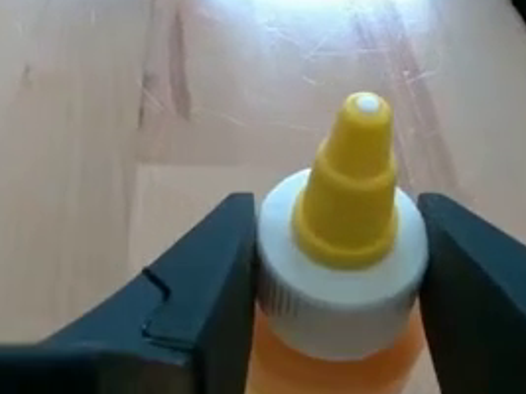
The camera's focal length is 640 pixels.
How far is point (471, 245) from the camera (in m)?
0.084
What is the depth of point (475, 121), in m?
0.266
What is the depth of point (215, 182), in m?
0.224
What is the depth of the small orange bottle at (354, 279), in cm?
9.0
